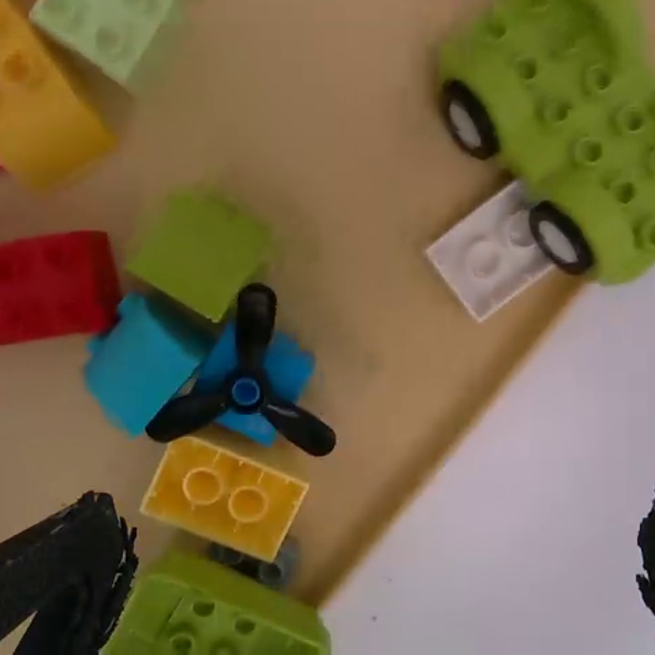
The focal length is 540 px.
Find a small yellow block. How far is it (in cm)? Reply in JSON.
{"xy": [225, 496], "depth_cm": 17.9}
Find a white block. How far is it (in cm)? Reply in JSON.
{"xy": [487, 254], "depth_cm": 18.6}
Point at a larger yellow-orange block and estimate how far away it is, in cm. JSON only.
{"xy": [17, 89], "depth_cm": 15.5}
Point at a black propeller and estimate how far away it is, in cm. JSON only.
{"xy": [244, 393], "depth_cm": 16.8}
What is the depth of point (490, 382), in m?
0.20
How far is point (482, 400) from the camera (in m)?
0.20
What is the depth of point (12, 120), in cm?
15.7
